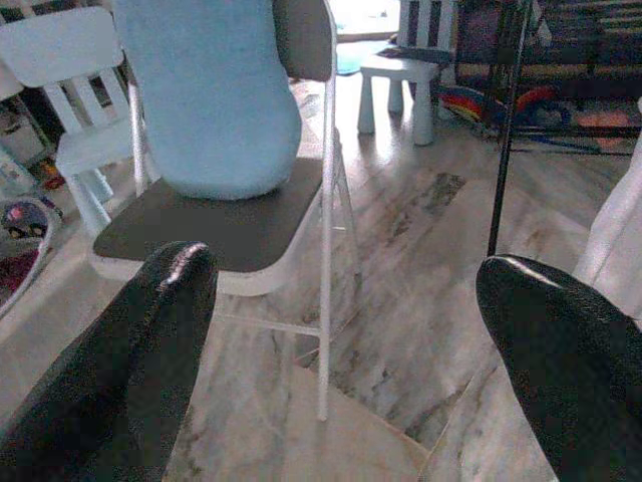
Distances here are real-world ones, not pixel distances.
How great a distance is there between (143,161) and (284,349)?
0.53 metres

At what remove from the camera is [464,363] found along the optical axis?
0.90m

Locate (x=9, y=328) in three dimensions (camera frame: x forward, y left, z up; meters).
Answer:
(1.169, 0.910, -0.251)

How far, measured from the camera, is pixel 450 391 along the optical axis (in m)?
0.86

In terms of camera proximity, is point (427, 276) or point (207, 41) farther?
point (427, 276)

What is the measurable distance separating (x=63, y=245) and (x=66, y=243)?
0.01 m

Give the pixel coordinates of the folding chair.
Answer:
(232,217)

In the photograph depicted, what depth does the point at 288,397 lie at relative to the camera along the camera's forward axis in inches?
34.95

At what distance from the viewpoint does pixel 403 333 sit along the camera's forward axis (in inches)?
38.20

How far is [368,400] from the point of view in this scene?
86.3 cm

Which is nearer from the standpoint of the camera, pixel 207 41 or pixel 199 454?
pixel 207 41

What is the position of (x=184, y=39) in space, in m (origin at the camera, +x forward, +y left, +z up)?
(0.678, 0.236, 0.338)

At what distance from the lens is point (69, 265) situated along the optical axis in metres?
1.34

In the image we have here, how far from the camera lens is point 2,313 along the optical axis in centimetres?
121.5

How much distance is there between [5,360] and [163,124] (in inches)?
33.42

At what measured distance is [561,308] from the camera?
7.4 centimetres

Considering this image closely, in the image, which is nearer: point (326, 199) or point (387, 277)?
point (326, 199)

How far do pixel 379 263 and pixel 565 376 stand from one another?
1085mm
